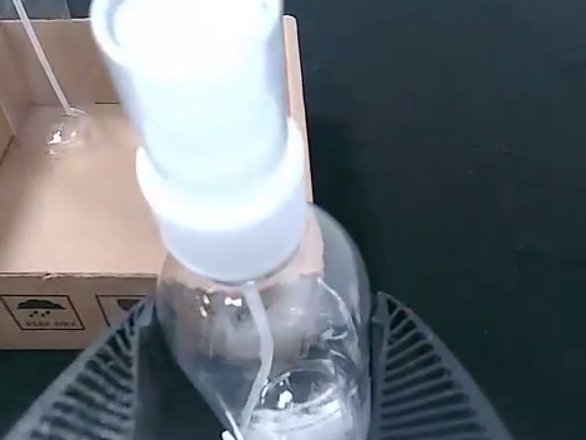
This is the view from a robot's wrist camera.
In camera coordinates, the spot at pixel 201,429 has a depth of 0.193 m.
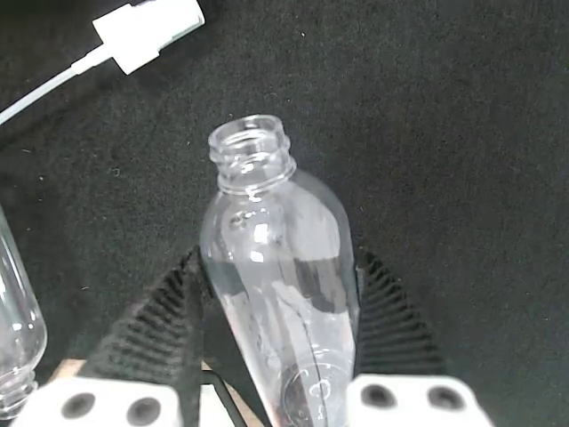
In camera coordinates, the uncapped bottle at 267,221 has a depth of 0.120 m.
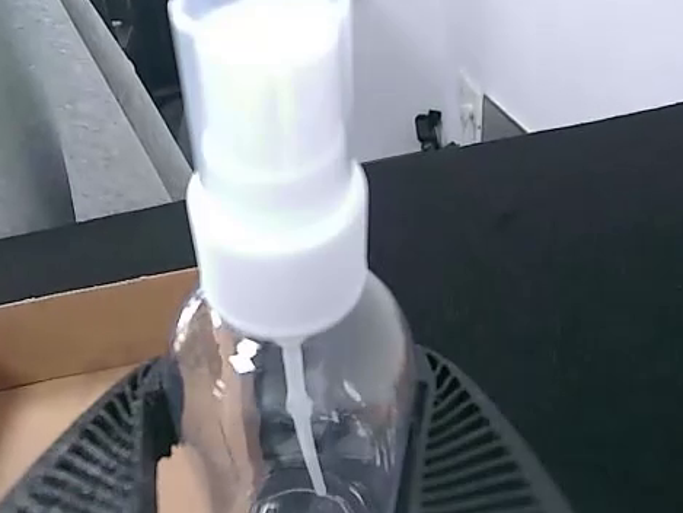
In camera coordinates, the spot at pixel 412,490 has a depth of 0.094 m.
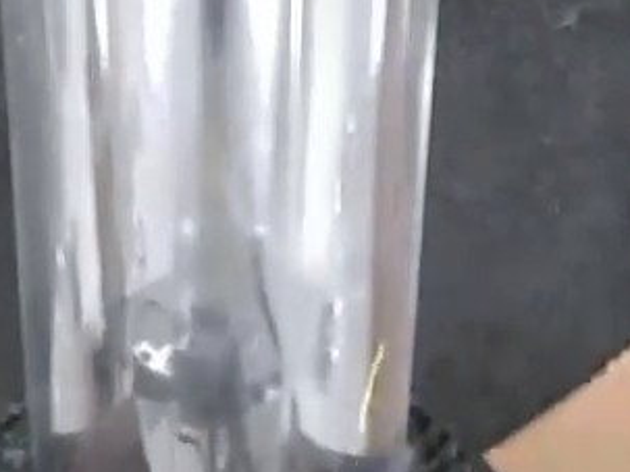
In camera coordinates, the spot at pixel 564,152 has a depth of 0.140 m.
